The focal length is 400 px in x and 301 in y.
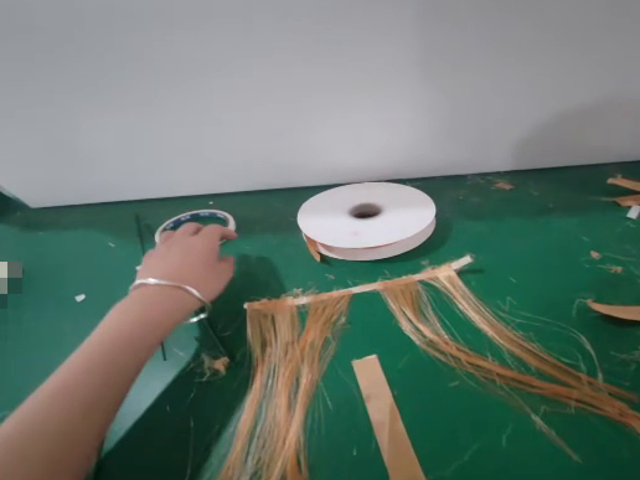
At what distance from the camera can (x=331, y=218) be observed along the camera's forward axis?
1.423 ft

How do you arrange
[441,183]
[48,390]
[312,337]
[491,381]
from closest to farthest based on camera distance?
1. [48,390]
2. [491,381]
3. [312,337]
4. [441,183]

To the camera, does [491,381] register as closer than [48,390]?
No

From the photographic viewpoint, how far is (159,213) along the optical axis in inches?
21.10

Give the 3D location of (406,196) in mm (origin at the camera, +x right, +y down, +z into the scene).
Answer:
(97, -64, 444)

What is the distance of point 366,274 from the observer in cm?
38.6

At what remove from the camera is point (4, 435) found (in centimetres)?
22.9

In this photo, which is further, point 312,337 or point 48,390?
point 312,337

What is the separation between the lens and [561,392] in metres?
0.258

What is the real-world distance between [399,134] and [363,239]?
261 millimetres

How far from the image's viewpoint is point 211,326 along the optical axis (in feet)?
1.182

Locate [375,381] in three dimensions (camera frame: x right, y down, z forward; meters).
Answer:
(0.042, 0.139, 0.291)

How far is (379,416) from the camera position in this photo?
26.7 cm

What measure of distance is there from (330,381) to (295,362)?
0.035 meters

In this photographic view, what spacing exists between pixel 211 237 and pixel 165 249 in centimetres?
4.0

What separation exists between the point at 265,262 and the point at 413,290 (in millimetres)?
159

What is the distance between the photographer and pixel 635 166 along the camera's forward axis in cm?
46.3

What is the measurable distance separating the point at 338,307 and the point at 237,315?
90 millimetres

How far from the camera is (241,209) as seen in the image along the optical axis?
516 millimetres

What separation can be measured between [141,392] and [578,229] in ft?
1.462

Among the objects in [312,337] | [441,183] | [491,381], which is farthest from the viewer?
[441,183]

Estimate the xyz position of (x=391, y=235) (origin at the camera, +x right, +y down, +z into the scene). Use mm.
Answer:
(75, -6, 409)
